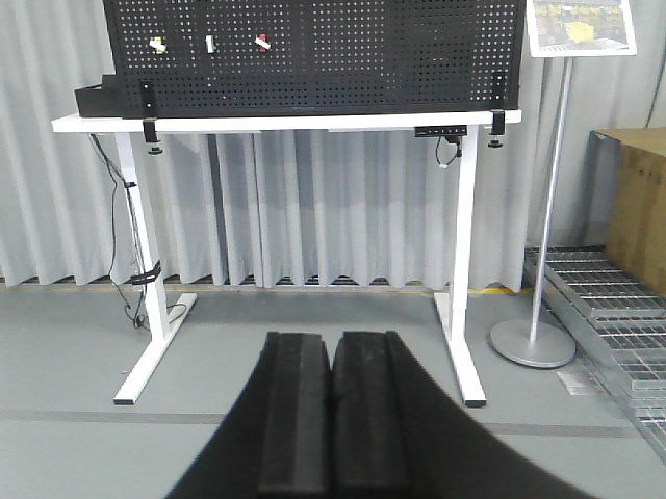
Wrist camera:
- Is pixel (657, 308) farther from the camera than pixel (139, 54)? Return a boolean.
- true
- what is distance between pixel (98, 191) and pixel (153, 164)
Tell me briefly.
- Straight line: 0.8 ft.
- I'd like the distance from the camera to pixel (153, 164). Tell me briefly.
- 7.0 ft or so.
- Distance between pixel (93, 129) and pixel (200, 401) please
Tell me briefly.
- Somewhere around 2.8 ft.
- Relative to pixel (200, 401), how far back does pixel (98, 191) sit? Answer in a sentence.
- That's about 1.9 ft.
